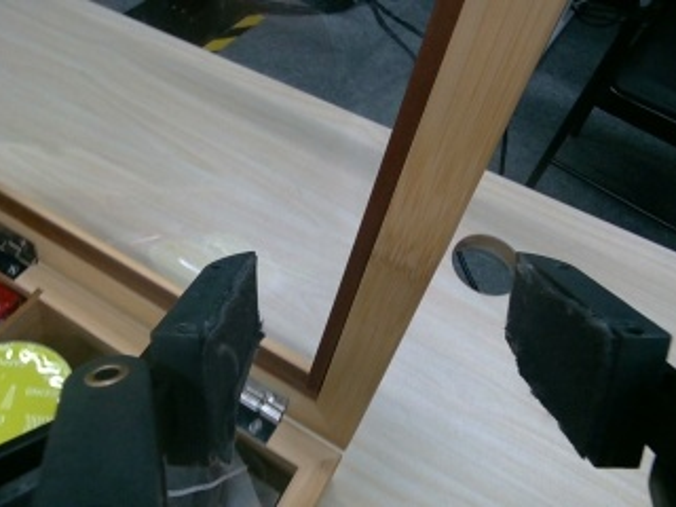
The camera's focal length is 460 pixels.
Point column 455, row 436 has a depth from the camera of 252 millimeters.
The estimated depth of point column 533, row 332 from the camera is 88 millimeters.
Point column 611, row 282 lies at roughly 313 millimeters from the camera.
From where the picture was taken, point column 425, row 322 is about 288 millimeters away.
